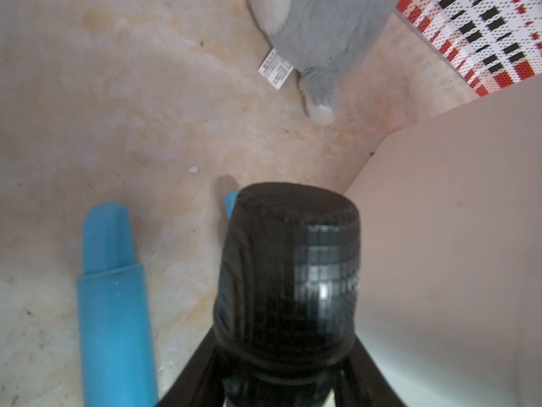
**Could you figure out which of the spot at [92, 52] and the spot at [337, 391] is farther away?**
The spot at [92, 52]

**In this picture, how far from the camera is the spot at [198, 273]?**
17.4 centimeters

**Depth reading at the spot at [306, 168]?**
23.5 centimeters

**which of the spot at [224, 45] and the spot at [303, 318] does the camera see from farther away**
The spot at [224, 45]

